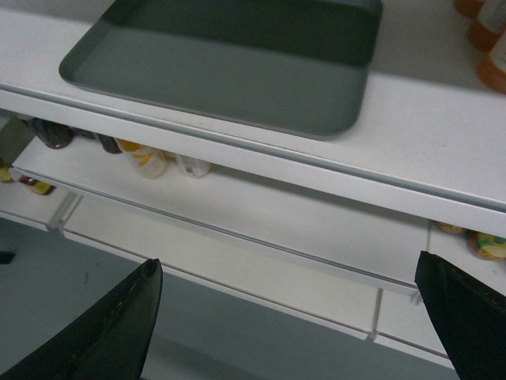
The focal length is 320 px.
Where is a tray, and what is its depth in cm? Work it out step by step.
Pixel: (230, 59)
Opposite edges: (59, 69), (368, 69)
Apparent span = 368 − 59 = 309 px
True span ≈ 36.3 cm
Distance = focal length × true span ÷ apparent span = 320 × 36.3 ÷ 309 = 37.6 cm
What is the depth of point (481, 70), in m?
0.348
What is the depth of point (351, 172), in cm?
30.6
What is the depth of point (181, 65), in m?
0.377
